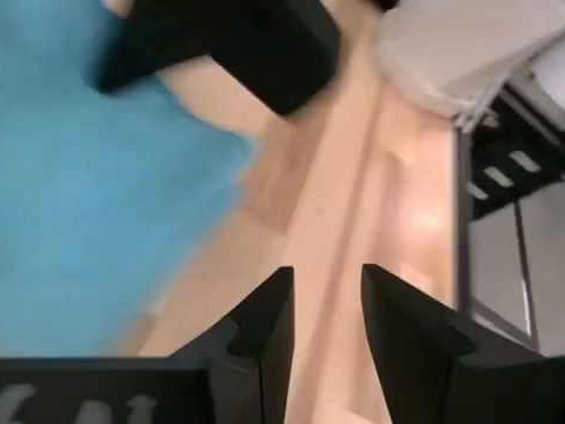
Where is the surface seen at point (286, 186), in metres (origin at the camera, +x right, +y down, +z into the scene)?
(0.003, -0.016, 0.242)

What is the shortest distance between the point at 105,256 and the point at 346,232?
0.15 m

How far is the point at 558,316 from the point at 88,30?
99.11 inches

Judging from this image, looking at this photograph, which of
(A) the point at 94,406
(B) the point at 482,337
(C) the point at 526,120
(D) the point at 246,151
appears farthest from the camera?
(C) the point at 526,120

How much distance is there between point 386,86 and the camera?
1.242 ft

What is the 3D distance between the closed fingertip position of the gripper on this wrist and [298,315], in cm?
9.9

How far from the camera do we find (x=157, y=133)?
21.0cm

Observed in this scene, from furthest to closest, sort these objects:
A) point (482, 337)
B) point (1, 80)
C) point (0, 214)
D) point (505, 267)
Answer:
1. point (505, 267)
2. point (1, 80)
3. point (0, 214)
4. point (482, 337)

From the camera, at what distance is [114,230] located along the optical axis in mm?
173

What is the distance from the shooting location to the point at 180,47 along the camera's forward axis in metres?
0.17

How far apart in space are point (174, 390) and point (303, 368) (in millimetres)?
167

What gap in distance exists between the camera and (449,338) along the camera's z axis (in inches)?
2.47

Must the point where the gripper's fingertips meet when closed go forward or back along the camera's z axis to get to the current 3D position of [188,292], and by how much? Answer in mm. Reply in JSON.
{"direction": "forward", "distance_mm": 68}

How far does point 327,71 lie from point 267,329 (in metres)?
0.08

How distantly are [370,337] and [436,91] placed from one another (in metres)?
0.35

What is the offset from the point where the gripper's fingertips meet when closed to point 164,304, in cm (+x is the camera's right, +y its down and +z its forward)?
(-6.5, 2.1, 6.0)

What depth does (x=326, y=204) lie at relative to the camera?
9.98 inches

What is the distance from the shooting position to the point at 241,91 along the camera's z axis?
0.26m

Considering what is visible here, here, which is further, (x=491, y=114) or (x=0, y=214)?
(x=491, y=114)

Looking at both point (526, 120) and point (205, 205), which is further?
point (526, 120)

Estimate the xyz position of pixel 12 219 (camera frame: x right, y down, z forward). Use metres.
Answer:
(-0.108, 0.003, 0.154)

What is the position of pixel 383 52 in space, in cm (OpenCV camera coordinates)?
(10.2, -16.1, 38.3)

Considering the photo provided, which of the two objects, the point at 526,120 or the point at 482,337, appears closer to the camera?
the point at 482,337

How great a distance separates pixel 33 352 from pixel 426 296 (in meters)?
0.14

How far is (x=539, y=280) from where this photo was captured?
2097 mm

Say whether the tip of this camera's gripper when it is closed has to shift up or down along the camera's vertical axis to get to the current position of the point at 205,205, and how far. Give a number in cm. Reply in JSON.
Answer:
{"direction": "up", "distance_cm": 2.4}

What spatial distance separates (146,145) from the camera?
0.20 meters
